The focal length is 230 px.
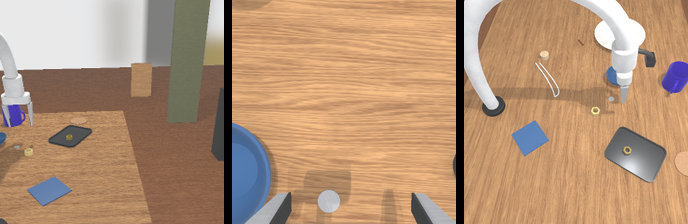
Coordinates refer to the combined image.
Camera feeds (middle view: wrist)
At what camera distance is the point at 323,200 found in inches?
9.34

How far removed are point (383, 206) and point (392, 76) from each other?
0.14 metres

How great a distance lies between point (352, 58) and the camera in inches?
9.58

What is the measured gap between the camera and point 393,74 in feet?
0.79

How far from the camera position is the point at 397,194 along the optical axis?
23.6cm

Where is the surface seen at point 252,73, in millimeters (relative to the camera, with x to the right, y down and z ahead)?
(-98, -41, 247)

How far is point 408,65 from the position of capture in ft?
0.79

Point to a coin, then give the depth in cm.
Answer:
(328, 201), 23.7 cm

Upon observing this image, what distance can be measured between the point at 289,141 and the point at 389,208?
126 millimetres

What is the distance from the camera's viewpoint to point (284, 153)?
243 mm

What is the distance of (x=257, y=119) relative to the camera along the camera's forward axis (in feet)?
0.80

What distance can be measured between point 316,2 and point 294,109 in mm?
118

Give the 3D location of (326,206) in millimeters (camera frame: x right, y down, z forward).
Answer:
(-18, 98, 237)

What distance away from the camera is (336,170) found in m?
0.24
